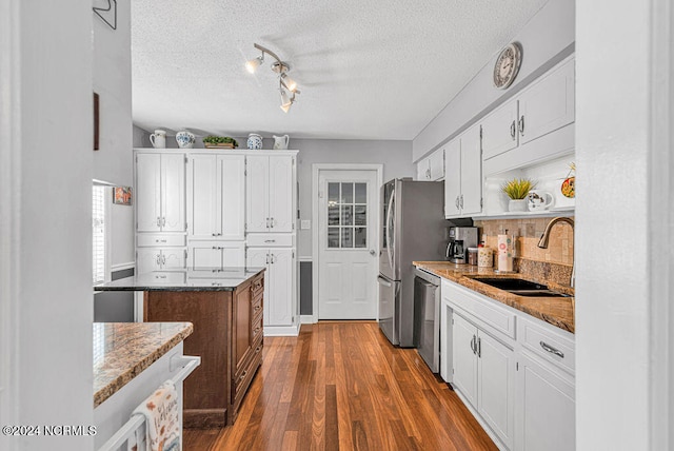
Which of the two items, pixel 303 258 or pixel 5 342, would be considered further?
pixel 303 258

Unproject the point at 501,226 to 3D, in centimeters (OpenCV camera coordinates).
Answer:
(146, 0, 312)

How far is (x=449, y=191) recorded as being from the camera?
3.43 m

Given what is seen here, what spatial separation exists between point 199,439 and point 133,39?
8.26 ft

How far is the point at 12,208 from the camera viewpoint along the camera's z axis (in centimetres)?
39

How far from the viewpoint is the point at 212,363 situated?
2.25 meters

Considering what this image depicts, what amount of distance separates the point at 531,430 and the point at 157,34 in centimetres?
299

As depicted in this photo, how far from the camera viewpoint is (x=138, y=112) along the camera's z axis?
3697mm

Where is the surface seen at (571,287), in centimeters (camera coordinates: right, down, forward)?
(135, 35, 202)

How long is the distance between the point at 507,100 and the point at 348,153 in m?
2.59

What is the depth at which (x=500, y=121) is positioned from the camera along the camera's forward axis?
2439mm

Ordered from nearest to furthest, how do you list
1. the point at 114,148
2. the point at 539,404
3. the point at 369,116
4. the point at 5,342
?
the point at 5,342 < the point at 114,148 < the point at 539,404 < the point at 369,116

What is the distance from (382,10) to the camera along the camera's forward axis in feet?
6.36

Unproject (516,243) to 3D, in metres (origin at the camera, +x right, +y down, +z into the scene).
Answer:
(1.46, 0.15, 2.84)

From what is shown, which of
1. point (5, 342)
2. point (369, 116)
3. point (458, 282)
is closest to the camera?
point (5, 342)

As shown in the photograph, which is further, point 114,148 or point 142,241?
point 142,241

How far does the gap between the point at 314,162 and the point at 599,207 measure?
4.35m

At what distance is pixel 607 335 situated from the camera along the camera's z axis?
482 mm

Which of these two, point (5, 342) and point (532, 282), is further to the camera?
point (532, 282)

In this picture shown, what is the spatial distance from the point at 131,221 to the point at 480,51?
4.00 metres

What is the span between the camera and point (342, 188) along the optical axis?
4.82m

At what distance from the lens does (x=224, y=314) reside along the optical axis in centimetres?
225

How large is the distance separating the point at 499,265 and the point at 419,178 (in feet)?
6.58
